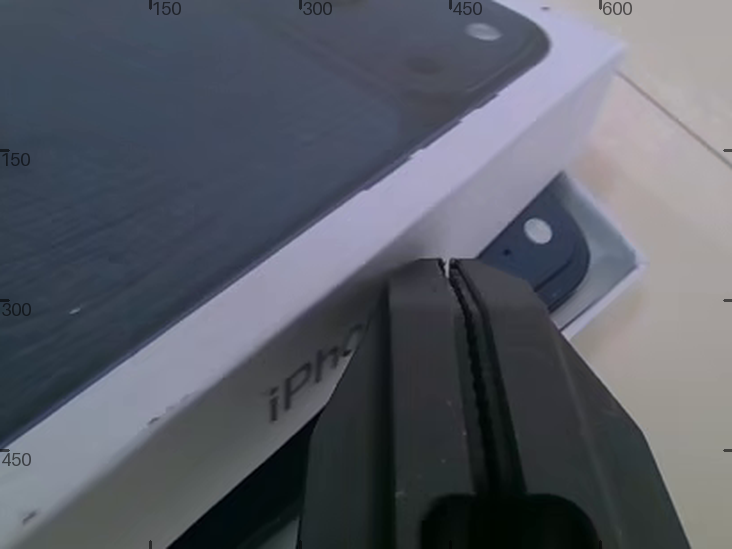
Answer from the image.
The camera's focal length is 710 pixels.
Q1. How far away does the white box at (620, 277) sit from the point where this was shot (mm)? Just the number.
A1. 159

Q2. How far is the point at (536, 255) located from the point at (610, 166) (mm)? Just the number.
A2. 65

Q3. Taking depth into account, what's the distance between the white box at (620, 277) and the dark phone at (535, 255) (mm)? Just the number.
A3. 29

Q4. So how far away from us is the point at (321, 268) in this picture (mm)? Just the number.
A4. 89

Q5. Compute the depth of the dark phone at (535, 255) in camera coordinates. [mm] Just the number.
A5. 143

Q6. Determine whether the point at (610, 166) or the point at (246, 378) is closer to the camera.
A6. point at (246, 378)

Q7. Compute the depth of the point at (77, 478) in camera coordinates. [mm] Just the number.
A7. 70

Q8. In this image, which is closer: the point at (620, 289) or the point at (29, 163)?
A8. point at (29, 163)

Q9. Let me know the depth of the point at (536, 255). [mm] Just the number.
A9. 143

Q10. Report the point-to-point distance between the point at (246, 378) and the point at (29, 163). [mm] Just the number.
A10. 43

